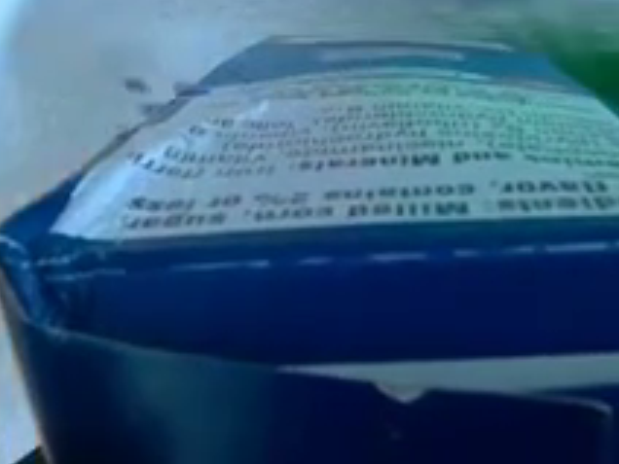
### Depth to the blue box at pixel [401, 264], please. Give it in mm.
54

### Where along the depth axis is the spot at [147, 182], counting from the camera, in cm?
6.9

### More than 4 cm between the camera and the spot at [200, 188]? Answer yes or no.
yes

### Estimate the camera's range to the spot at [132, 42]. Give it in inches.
7.1

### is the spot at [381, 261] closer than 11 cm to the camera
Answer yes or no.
yes

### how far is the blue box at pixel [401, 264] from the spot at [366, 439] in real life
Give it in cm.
1.0

